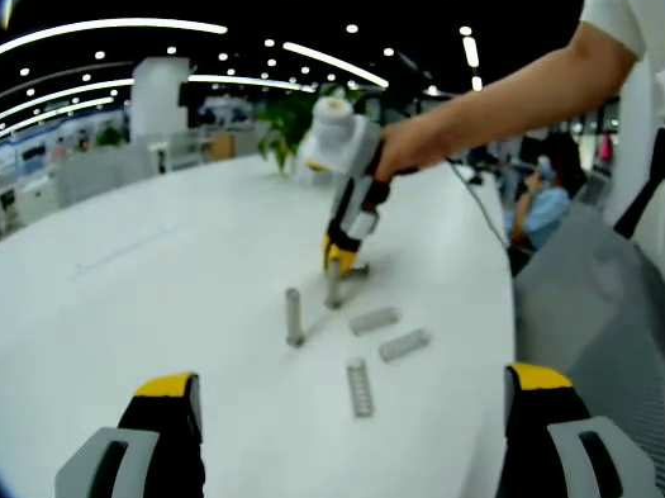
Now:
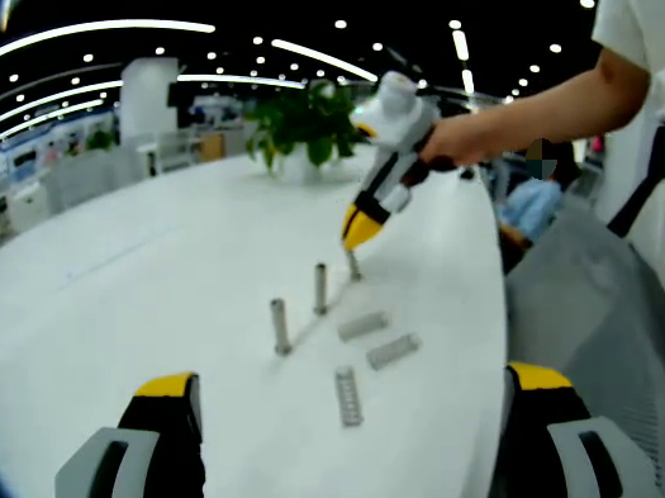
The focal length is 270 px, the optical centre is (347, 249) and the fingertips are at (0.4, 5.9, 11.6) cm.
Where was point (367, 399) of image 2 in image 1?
[380, 391]
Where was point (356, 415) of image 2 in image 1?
[368, 406]
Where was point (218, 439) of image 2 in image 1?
[222, 435]
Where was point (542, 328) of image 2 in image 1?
[550, 328]
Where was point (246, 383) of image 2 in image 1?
[256, 375]
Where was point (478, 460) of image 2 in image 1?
[480, 459]
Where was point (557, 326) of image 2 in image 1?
[564, 326]
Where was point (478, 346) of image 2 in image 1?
[486, 343]
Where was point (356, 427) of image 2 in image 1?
[367, 418]
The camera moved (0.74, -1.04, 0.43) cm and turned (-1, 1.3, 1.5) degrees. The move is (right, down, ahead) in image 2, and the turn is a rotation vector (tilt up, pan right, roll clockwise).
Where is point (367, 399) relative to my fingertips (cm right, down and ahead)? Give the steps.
In image 1: (380, 391)
Lens distortion: too large to triangulate
Depth ~ 19.4 cm
Right of the camera ~ 1.6 cm
Down from the camera ~ 12.1 cm
From the fingertips = (right, down, depth) - fingertips = (1.6, 12.1, 19.4) - (0.4, 5.9, 11.6) = (1.2, 6.2, 7.8) cm
If I closed now, would that point be between the fingertips? no
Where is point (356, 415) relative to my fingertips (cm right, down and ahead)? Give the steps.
In image 1: (368, 406)
Lens distortion: too large to triangulate
Depth ~ 17.9 cm
Right of the camera ~ 0.6 cm
Down from the camera ~ 12.7 cm
From the fingertips = (right, down, depth) - fingertips = (0.6, 12.7, 17.9) - (0.4, 5.9, 11.6) = (0.2, 6.8, 6.3) cm
If I closed now, would that point be between the fingertips? no
